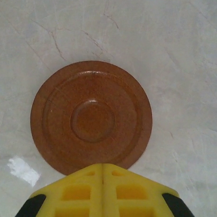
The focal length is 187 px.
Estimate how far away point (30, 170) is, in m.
0.175
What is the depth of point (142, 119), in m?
0.170
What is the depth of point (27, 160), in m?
0.174
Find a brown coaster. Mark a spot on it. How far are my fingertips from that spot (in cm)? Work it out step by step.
Where the fingertips would meet: at (103, 174), depth ≈ 9.3 cm
Brown coaster: at (91, 116), depth ≈ 16.9 cm
Forward = object depth - fingertip depth = 16.9 - 9.3 = 7.6 cm
Right of the fingertips ≈ -1.0 cm
Down from the fingertips ≈ -2.4 cm
Total distance = sqrt(forward^2 + right^2 + down^2) = sqrt(7.6^2 + (-1.0)^2 + (-2.4)^2) = 8.0 cm
